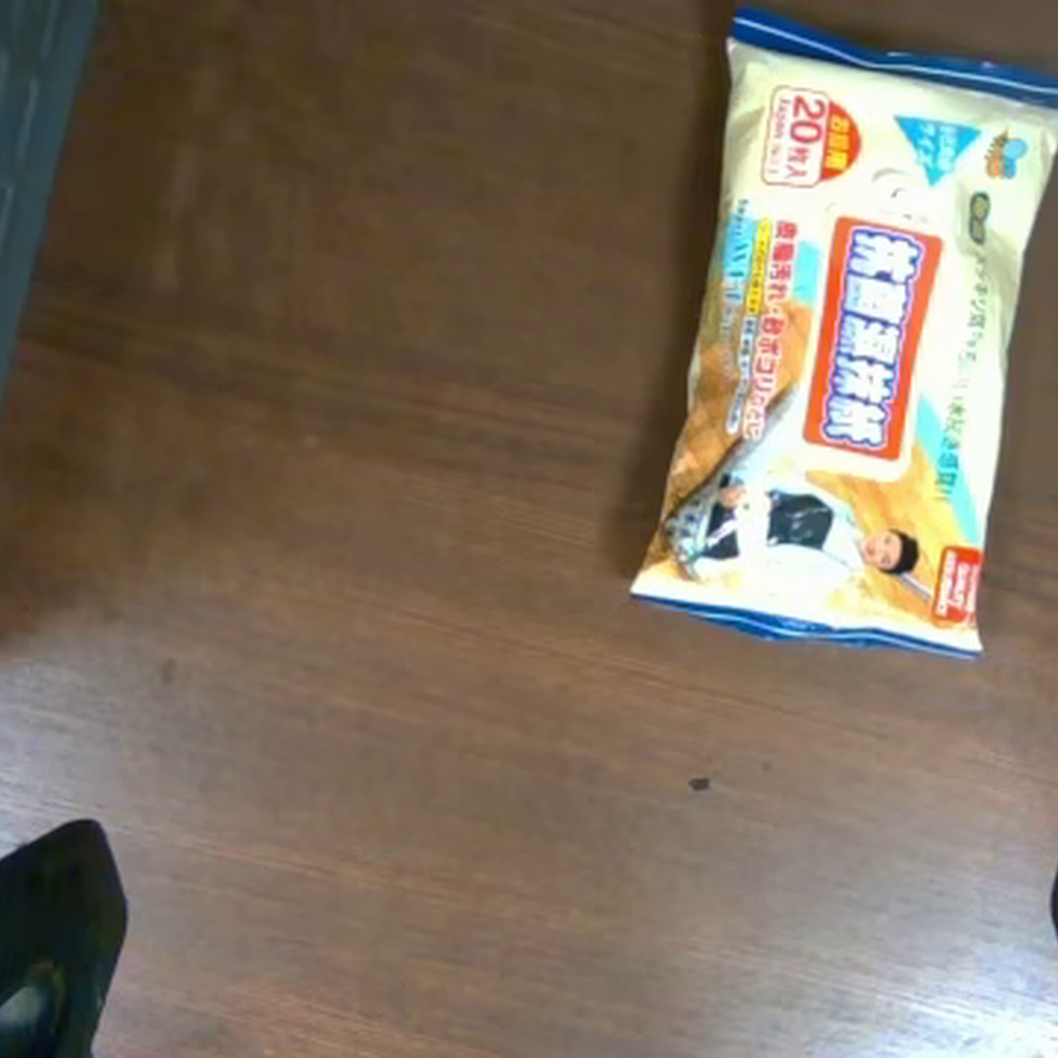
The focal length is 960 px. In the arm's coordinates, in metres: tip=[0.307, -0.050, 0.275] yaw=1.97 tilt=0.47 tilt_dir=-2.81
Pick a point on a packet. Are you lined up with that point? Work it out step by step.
Packet: at (891, 145)
Where the gripper would land: (570, 623)
Gap right in the picture ≈ 0.117 m
Gap up in the picture ≈ 0.180 m
Picture right, in the arm's axes = (cos(yaw), sin(yaw)) = (cos(1.97), sin(1.97)) = (-0.389, 0.921)
Picture up, in the arm's axes = (-sin(yaw), cos(yaw)) = (-0.921, -0.389)
Move = gap right × picture right + gap up × picture up = 0.117 × (-0.389, 0.921) + 0.180 × (-0.921, -0.389) = (-0.211, 0.038) m
New position = tip + move = (0.307, -0.050) + (-0.211, 0.038) = (0.096, -0.012) m
Length of the move = √((-0.211)² + 0.038²) = 0.214 m
Lined up (within 0.02 m)? 0.214 ≥ 0.02, so no
